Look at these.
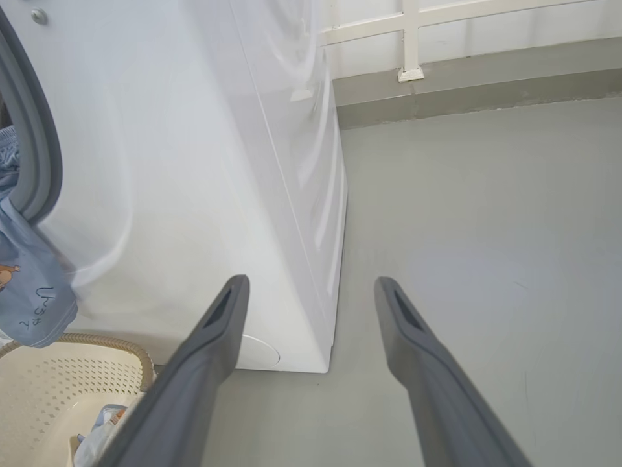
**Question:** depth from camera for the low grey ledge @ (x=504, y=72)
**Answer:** 82.8 cm

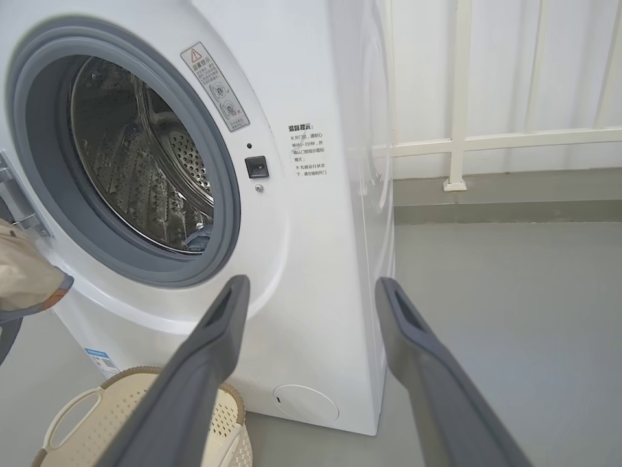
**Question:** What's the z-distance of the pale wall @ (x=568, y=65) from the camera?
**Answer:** 83.7 cm

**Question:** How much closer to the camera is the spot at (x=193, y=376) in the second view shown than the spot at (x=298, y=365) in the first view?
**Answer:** 32.0 cm

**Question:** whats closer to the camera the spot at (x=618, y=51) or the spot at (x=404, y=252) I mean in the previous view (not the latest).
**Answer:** The spot at (x=404, y=252)

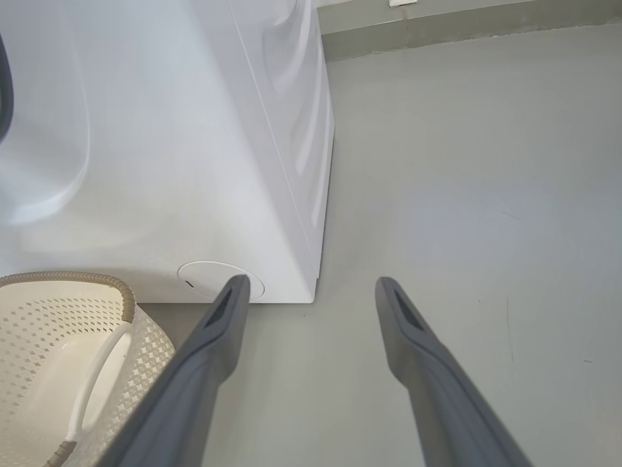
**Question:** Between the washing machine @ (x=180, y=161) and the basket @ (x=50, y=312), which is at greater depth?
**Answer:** The basket

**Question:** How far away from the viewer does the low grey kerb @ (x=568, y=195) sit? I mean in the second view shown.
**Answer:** 90.9 cm

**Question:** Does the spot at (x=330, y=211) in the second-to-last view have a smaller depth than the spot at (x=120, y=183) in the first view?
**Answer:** No

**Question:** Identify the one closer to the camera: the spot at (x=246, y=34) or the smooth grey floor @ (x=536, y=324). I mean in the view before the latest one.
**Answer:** The spot at (x=246, y=34)

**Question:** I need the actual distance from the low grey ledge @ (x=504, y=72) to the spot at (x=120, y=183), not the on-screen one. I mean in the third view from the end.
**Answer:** 96.2 cm

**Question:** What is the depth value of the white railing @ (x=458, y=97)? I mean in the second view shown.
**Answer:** 91.6 cm

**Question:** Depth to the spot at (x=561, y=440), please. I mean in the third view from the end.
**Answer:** 31.4 cm

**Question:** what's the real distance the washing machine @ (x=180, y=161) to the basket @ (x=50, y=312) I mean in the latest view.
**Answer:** 37.1 cm

